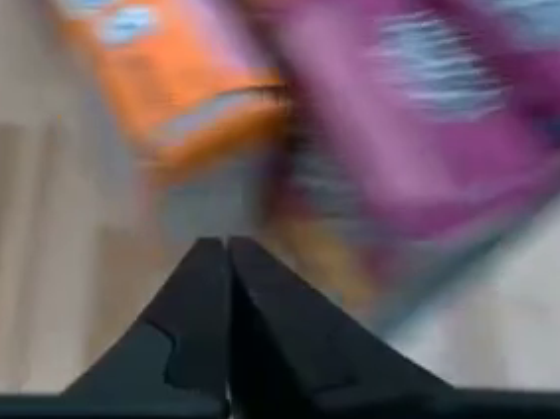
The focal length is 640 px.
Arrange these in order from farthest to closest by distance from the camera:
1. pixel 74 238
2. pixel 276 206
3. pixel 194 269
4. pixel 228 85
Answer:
pixel 74 238
pixel 276 206
pixel 228 85
pixel 194 269

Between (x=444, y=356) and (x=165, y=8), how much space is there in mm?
318

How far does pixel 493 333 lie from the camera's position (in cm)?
42.7

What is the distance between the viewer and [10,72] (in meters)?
0.444

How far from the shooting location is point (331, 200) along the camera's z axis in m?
0.188

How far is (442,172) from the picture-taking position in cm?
15.5

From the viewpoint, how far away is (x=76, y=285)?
1.327 ft

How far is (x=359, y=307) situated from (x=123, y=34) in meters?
0.113

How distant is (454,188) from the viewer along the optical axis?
15.5cm

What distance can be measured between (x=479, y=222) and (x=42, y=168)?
338mm

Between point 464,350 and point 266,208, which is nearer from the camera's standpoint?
point 266,208

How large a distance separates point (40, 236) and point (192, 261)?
0.349 meters

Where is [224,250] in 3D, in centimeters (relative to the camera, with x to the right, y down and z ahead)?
(-0.9, 0.6, 10.0)

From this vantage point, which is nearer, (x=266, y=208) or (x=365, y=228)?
(x=365, y=228)

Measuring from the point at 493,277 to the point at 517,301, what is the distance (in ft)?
0.062

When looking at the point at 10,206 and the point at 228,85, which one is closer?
the point at 228,85

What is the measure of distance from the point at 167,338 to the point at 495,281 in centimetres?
39.9

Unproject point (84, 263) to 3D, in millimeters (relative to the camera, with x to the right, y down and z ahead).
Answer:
(-128, 36, 409)

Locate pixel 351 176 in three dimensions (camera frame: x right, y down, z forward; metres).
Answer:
(0.017, -0.009, 0.167)

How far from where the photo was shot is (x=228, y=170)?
0.179 meters

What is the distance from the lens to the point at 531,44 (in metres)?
0.172

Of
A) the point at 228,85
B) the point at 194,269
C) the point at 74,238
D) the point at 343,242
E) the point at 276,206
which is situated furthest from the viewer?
the point at 74,238

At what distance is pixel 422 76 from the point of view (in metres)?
0.161
